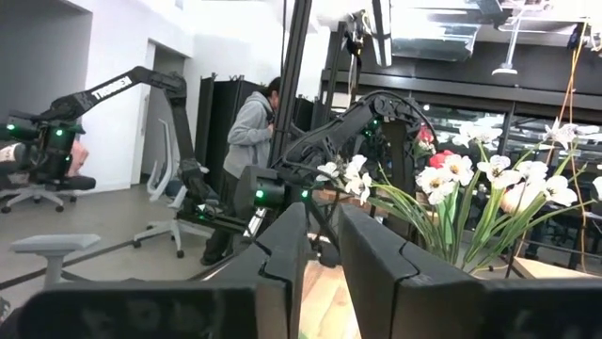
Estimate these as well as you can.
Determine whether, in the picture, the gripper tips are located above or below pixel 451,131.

below

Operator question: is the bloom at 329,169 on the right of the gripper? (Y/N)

Y

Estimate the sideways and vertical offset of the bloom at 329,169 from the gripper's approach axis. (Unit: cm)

4.0 cm right, 12.9 cm down

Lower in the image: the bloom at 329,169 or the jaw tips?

the jaw tips

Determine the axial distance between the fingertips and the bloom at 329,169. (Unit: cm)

38.4 cm

